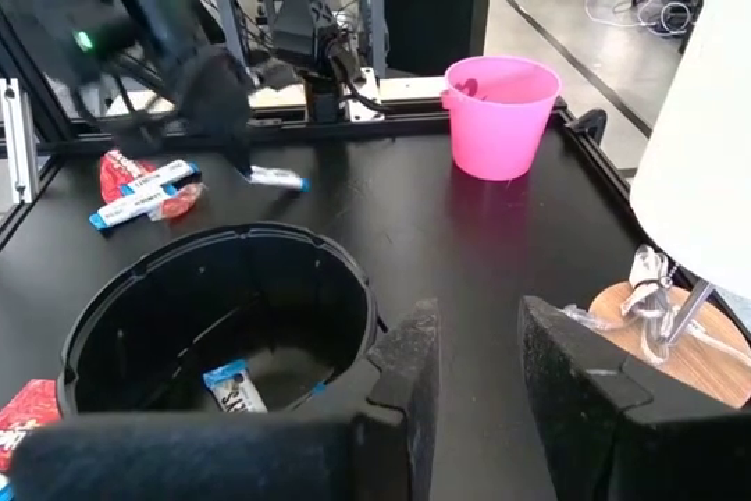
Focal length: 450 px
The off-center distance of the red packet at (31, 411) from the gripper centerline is 0.326 metres to the left.
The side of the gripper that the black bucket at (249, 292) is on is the left.
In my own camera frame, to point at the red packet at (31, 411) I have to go down.
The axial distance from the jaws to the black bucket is 0.228 metres.
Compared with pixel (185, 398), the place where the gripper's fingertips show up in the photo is higher.
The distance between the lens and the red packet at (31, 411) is 0.353 metres.
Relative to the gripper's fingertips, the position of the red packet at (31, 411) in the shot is lower.
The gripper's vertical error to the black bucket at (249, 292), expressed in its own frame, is 0.104 metres down.
